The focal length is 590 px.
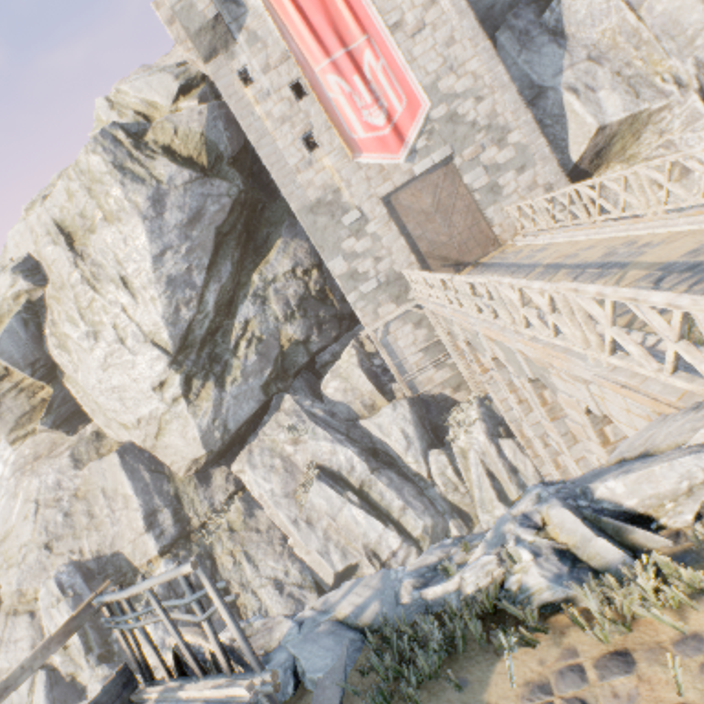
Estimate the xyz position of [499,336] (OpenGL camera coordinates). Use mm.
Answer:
(2904, 322, -12701)

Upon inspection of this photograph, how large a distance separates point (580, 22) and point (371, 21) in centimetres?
785

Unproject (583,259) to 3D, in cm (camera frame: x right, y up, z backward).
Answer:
(506, 209, -1428)

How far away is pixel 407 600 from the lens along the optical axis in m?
5.56

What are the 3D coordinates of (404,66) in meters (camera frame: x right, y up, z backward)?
(1.72, 10.43, -22.16)

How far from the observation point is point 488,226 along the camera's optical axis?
2347cm

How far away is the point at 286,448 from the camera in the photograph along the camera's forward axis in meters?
23.3

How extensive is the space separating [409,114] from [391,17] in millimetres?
3490

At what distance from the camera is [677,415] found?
6.09 meters

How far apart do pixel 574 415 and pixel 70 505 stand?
21.7m

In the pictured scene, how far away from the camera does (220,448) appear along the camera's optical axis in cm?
2339

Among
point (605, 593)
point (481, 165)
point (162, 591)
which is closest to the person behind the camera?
point (605, 593)

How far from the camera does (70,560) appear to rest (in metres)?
23.1

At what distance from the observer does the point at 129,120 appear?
25546mm

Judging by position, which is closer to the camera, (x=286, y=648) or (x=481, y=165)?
(x=286, y=648)

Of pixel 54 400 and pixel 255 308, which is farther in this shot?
pixel 54 400

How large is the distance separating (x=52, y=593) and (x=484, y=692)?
22089 millimetres

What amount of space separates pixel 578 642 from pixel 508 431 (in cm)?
1849

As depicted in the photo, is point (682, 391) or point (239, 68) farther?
point (239, 68)

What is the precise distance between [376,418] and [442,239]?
290 inches

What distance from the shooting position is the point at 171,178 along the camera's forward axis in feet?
75.5

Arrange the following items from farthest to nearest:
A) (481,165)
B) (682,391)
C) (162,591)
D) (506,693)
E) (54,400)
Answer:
(54,400) → (481,165) → (162,591) → (682,391) → (506,693)

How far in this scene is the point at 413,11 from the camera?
2198 cm
